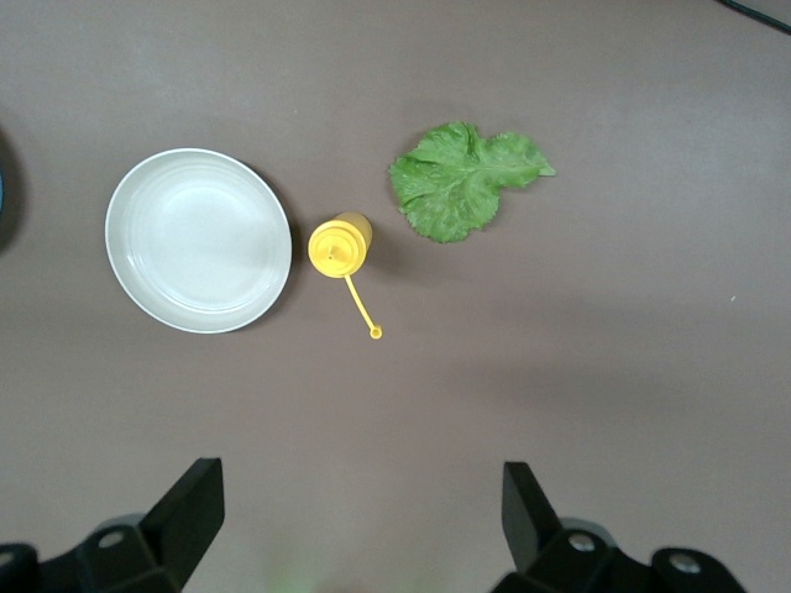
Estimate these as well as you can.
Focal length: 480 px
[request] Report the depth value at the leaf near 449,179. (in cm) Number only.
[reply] 50.7
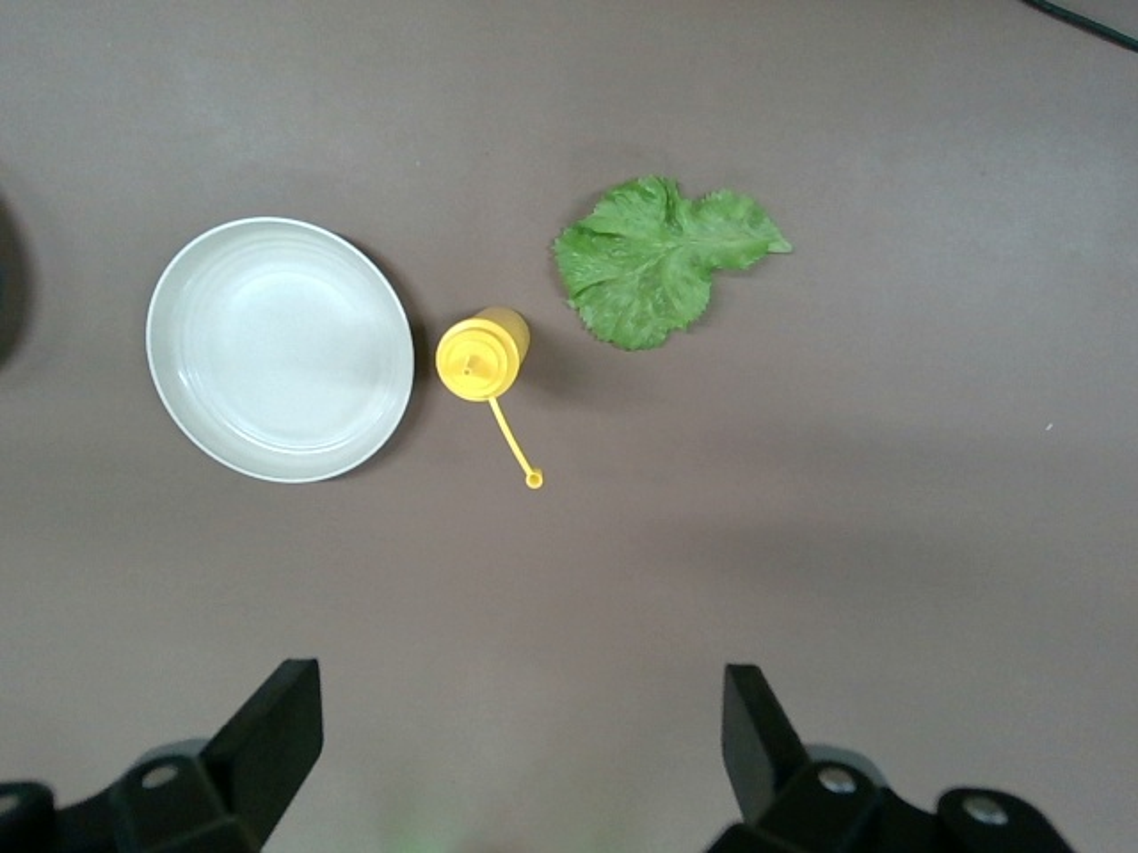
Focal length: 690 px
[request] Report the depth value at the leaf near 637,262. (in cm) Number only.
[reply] 50.8
